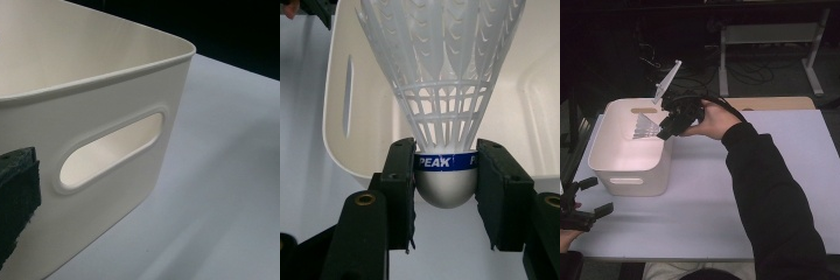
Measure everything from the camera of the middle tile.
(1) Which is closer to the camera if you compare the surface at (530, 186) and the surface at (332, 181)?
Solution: surface at (530, 186)
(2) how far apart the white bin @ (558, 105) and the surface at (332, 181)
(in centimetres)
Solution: 29.2
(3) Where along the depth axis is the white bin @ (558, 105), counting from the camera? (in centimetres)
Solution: 31.6
